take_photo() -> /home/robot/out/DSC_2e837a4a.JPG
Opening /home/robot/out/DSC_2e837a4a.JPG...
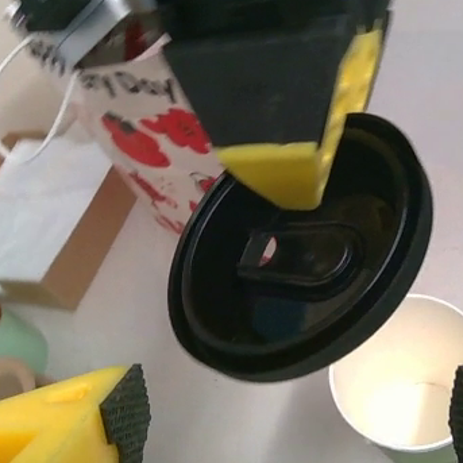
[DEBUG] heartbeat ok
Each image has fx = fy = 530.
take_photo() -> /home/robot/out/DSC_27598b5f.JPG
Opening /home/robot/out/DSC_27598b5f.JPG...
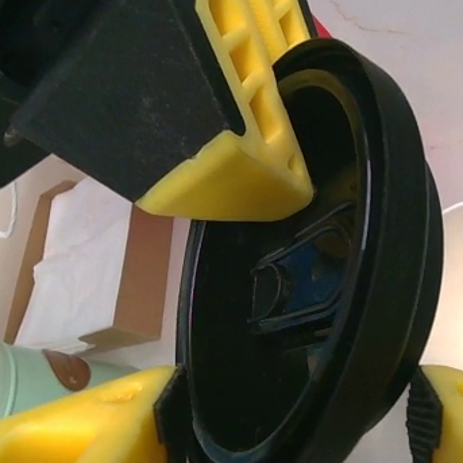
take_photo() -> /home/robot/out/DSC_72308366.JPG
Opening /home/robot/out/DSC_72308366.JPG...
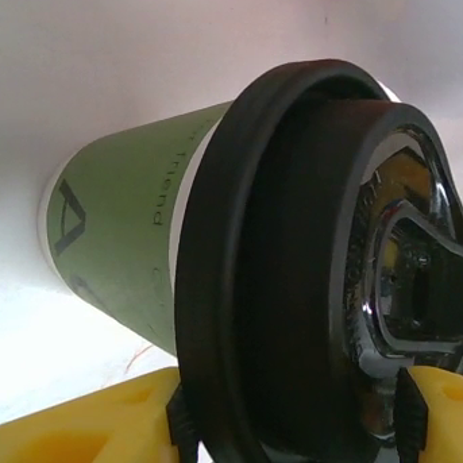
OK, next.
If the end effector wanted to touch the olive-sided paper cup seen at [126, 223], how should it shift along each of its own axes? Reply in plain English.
Relative to the gripper's fingertips, the olive-sided paper cup seen at [126, 223] is positioned 4 centimetres left, 1 centimetre up and 4 centimetres forward.

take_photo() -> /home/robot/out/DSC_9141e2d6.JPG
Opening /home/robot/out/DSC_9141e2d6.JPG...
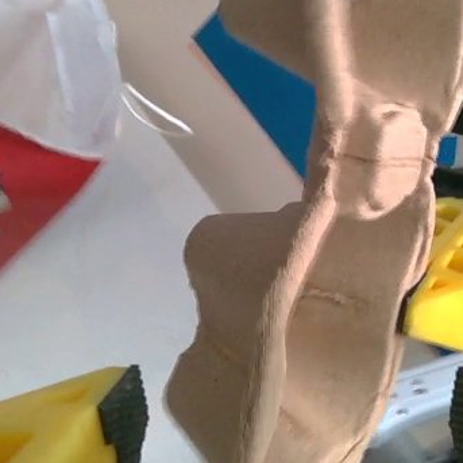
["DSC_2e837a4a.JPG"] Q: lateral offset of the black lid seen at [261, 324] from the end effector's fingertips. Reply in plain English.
In the left-right direction, the black lid seen at [261, 324] is displaced from the claw by 1 centimetre left.

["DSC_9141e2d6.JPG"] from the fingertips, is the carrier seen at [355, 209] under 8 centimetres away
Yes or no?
yes

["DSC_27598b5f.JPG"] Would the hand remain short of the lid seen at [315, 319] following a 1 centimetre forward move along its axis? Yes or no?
yes

